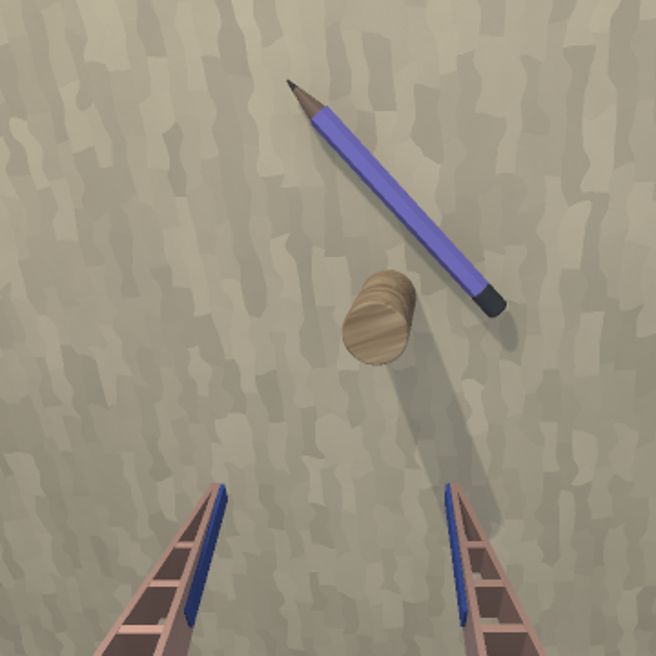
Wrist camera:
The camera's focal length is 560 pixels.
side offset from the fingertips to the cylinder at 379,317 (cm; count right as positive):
1.2
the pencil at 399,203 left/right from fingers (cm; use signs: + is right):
2.1
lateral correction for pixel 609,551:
right
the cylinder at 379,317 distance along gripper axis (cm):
8.6
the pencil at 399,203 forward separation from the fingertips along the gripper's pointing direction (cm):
13.8
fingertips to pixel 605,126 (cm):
19.0
